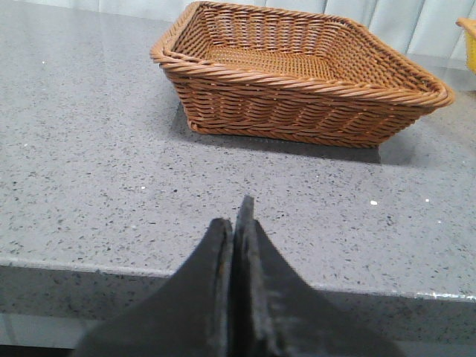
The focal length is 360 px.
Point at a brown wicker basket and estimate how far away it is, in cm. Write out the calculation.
Location: (266, 94)
Edges: (160, 63), (451, 90)
Apparent size = √((451 - 160)² + (90 - 63)²) = 292 px
Actual size ≈ 22.4 cm
Depth = focal length × actual size / apparent size = 360 × 22.4 / 292 = 27.6 cm
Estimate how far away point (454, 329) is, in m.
0.20
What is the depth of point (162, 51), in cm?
27.7
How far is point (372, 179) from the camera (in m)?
0.28
